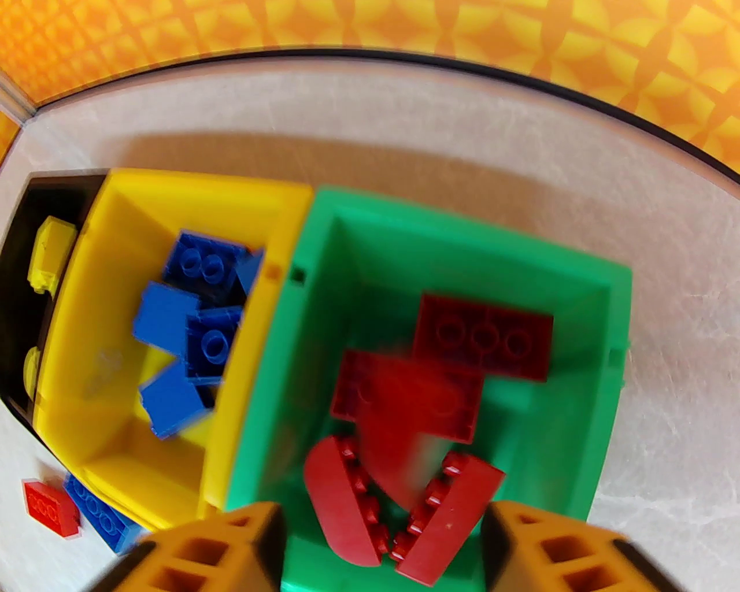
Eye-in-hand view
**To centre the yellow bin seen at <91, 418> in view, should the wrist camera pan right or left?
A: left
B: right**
A

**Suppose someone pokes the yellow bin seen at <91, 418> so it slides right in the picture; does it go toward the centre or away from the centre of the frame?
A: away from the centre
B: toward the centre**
B

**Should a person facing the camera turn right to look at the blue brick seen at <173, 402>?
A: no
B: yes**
B

